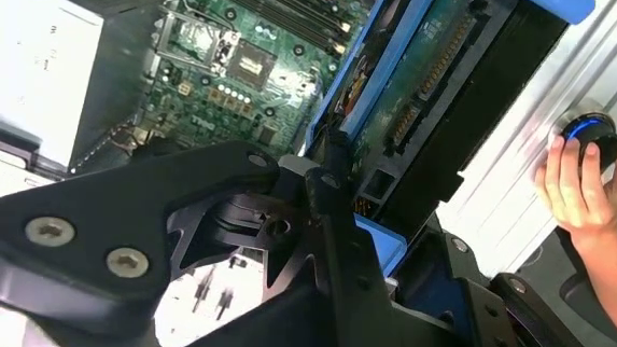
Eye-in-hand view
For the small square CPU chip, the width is 4 cm.
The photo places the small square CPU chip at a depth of 44 cm.
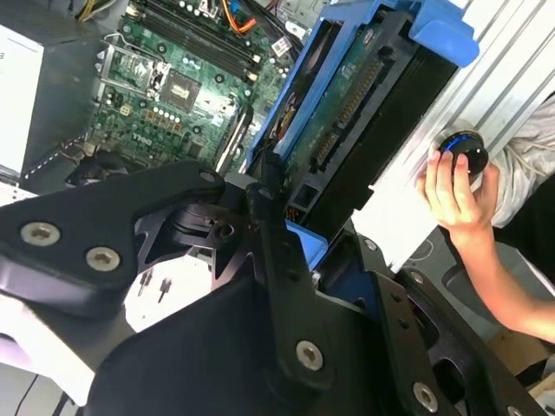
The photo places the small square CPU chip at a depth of 43 cm.
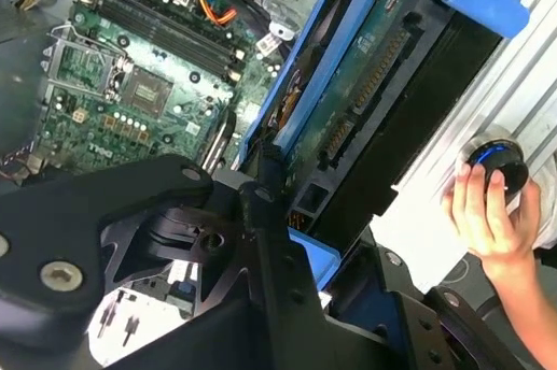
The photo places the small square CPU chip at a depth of 44 cm.
